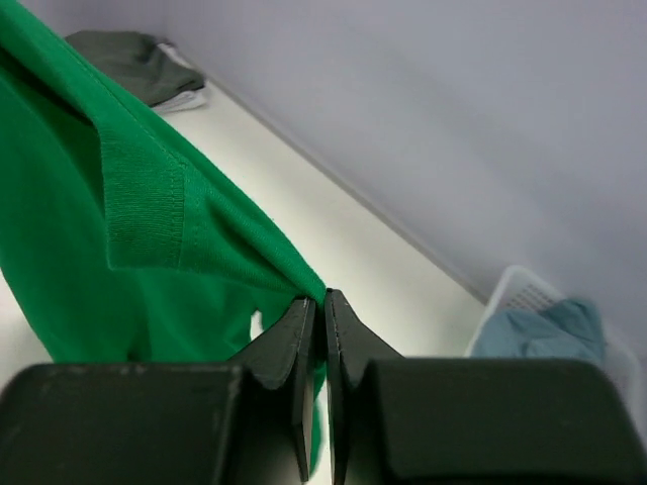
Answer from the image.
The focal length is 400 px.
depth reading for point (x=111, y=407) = 1.2 in.
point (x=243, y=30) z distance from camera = 31.6 in.
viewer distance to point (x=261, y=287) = 5.4 in.
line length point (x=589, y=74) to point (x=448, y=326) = 17.0 in.
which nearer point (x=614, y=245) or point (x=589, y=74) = Point (x=589, y=74).
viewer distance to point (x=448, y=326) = 27.6 in.
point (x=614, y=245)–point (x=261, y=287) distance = 25.8 in.
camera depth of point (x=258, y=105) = 34.6 in.
